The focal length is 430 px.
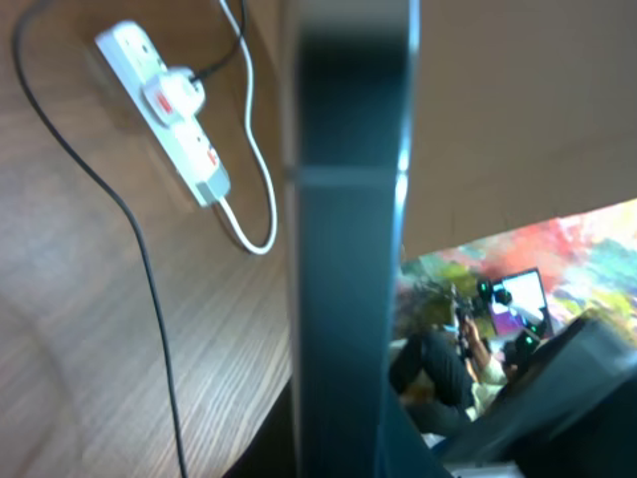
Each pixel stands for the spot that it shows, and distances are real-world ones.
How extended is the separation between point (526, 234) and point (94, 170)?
237.1 centimetres

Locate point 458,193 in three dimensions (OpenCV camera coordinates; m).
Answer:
(0.287, -0.094, 0.869)

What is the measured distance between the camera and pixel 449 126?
0.81m

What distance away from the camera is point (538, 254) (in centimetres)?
237.2

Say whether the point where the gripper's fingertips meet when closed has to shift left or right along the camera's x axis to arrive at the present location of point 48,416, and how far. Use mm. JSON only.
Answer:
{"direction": "left", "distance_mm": 189}

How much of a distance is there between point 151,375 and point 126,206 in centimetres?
15.6

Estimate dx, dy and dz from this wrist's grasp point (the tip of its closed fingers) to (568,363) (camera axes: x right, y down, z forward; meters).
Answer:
(0.076, 0.005, 0.037)

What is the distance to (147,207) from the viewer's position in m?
0.44

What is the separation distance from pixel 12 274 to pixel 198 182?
0.750ft

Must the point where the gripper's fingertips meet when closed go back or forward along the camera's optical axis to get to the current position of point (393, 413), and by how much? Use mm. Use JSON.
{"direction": "back", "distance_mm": 26}

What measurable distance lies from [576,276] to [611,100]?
198.2cm

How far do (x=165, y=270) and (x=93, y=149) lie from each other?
130 millimetres

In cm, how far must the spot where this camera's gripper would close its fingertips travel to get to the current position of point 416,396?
189.3

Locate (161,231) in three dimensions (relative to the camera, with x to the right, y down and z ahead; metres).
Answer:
(-0.160, -0.008, 0.446)

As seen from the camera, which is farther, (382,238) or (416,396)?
(416,396)

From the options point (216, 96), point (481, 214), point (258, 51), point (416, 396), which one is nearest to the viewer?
point (216, 96)

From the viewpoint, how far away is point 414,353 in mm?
1842

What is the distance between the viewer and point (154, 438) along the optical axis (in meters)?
0.37

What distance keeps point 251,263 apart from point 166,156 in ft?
0.58

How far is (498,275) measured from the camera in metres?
2.46

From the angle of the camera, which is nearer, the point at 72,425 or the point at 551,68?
the point at 72,425

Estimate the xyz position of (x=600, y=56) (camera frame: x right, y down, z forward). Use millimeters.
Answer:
(476, -308, 699)

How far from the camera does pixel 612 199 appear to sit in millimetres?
806

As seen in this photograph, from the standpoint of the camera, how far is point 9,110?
0.34 meters

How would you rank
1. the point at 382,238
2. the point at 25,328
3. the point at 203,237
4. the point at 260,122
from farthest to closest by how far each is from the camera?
the point at 260,122, the point at 203,237, the point at 25,328, the point at 382,238

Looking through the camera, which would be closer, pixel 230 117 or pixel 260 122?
pixel 230 117

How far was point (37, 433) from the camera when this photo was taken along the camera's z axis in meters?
0.29
